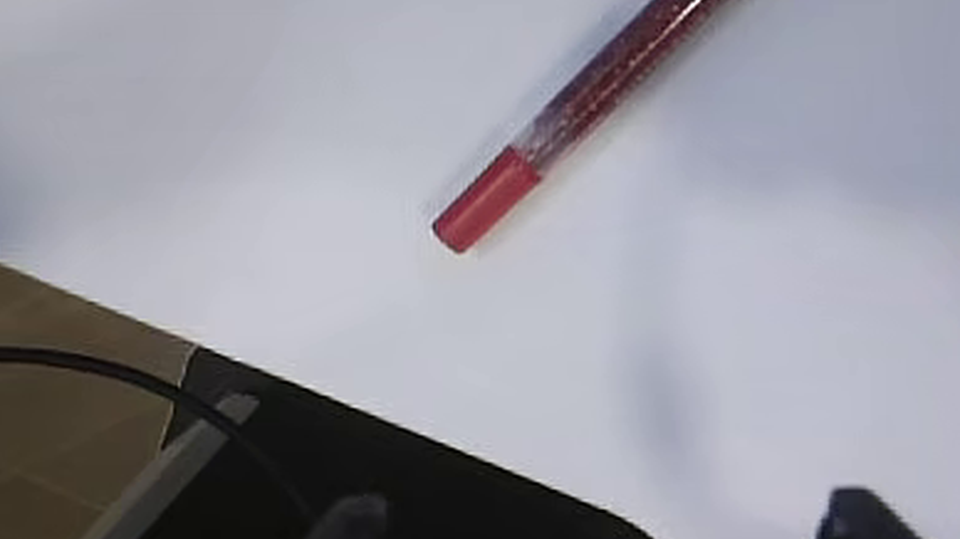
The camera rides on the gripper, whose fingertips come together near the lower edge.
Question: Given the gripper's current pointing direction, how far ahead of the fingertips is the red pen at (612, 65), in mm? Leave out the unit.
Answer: 222

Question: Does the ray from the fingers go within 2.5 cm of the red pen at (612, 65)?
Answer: yes

